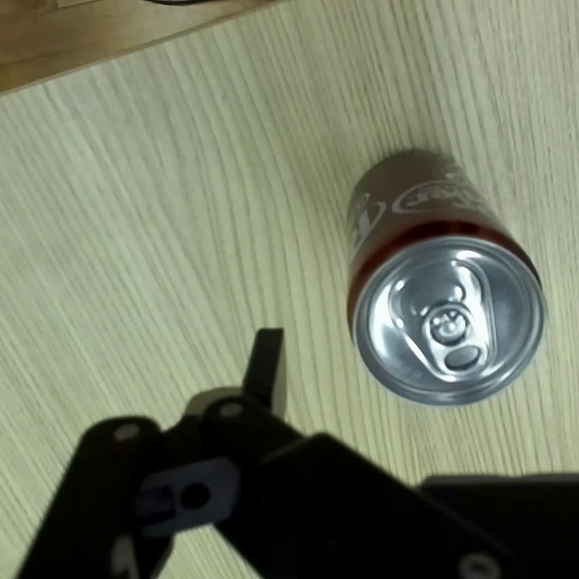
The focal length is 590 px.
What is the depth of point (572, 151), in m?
0.247
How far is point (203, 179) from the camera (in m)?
0.255
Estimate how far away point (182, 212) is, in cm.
26.1
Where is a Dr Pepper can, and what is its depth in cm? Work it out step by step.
Position in the image: (444, 302)
Endpoints: (354, 342), (503, 227)
Size in pixels = √((503 − 354)² + (342 − 227)²) = 188 px
Physical size ≈ 5.2 cm
Distance = focal length × physical size ÷ size in pixels = 590 × 5.2 ÷ 188 = 16.3 cm
